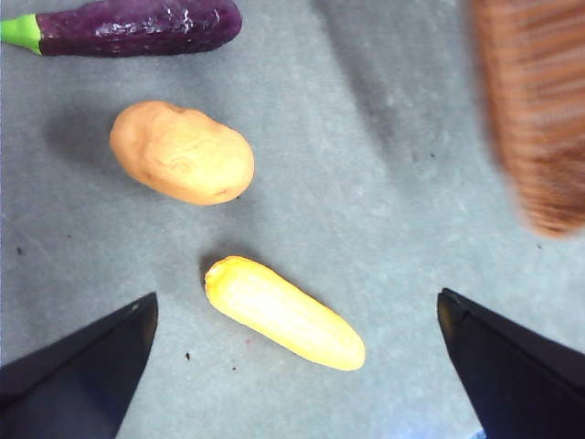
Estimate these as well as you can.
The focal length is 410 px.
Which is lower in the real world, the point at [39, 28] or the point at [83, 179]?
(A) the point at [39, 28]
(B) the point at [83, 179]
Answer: (B)
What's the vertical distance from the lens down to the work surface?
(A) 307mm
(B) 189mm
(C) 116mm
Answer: (A)
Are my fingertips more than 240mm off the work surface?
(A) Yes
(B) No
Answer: (B)
